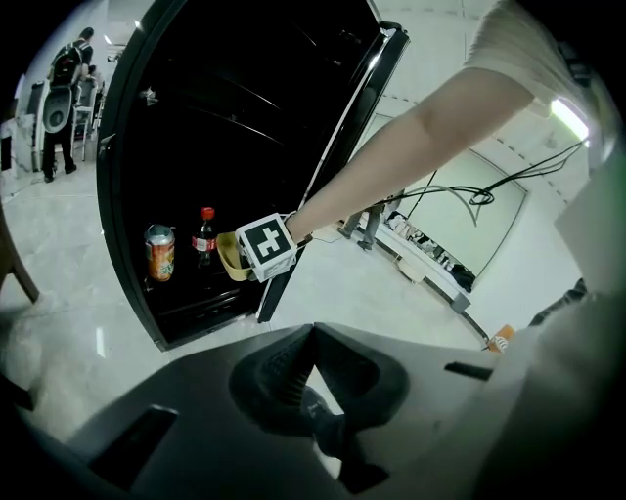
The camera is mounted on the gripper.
1. Could you estimate how far the container at (228,257) is from the camera? (Unit: cm) Reply in plain English.
The container at (228,257) is at a depth of 35.8 cm.
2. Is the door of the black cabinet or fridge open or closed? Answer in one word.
Open
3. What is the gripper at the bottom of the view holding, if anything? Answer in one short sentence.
The gripper is not holding anything.
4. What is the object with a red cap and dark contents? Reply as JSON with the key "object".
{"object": "bottle"}
